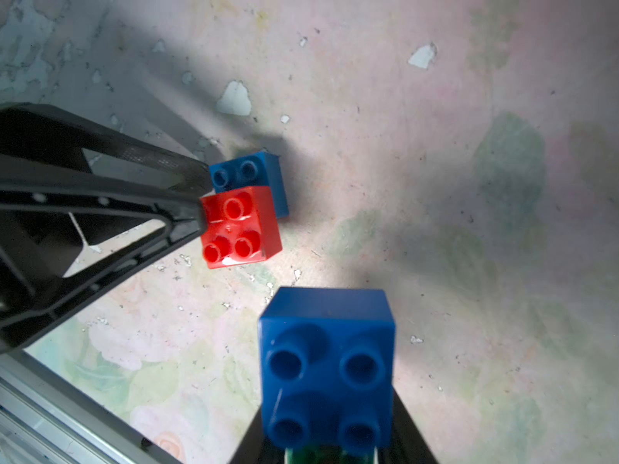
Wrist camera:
* **larger camera distance the point at (463, 98) or the blue brick at (327, 362):** the point at (463, 98)
* **straight-line distance the point at (514, 122) to the blue brick at (327, 362):** 13.4 cm
* **measured depth of the point at (369, 198):** 14.2 cm
* **relative depth the point at (67, 347) wrt the point at (187, 129):** 5.6 cm
